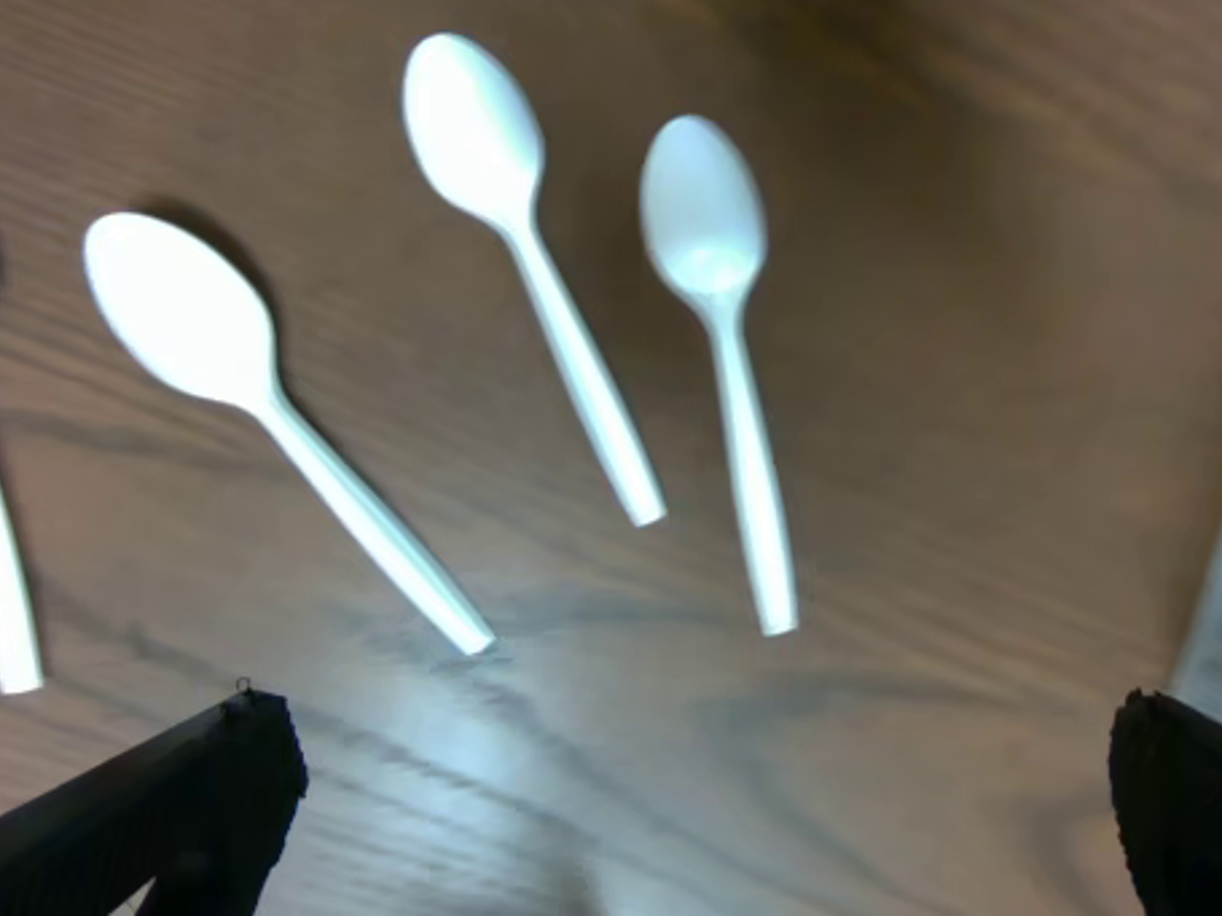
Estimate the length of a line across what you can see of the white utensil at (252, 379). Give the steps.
Actual span ≈ 15.3 cm
Endpoints: (96, 223), (453, 580)
Span in the image = √((453 - 96)² + (580 - 223)²) = 505 px
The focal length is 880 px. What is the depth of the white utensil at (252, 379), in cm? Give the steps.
Distance from the camera = focal length · actual span / span in the image = 880 · 15.3 / 505 = 26.7 cm
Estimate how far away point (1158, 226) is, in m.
0.296
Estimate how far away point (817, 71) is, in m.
0.286
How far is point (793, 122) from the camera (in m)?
0.285
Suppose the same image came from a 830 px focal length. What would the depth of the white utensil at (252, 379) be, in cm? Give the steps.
Distance from the camera = focal length · actual span / span in the image = 830 · 15.3 / 505 = 25.1 cm
